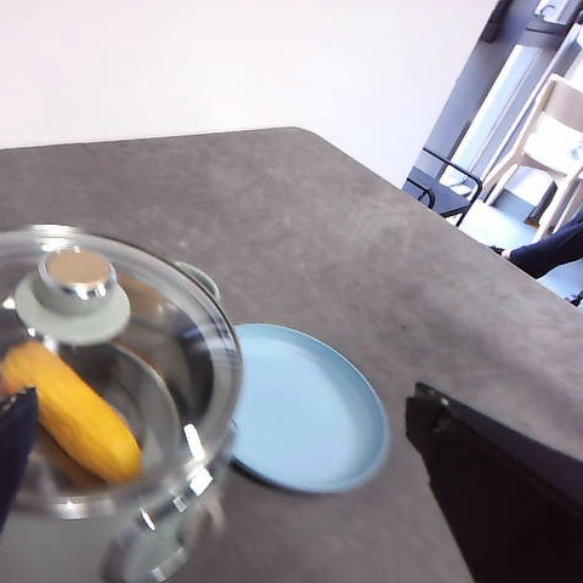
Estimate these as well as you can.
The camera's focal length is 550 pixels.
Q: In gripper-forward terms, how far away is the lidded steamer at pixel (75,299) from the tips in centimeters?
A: 18.6
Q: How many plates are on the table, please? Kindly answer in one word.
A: One
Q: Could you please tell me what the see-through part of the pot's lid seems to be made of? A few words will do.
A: Clear glass, it seems
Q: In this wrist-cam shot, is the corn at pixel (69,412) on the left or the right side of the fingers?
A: left
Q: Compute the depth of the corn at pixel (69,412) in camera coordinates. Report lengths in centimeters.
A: 38.4
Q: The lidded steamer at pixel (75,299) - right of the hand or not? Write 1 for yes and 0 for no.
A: 0
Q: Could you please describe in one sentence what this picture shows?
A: A pot with a clear lid and a yellow-orange item inside or seen through it sits on a grey table beside a light blue plate, with dark gripper parts at the edges and a chair in the background.
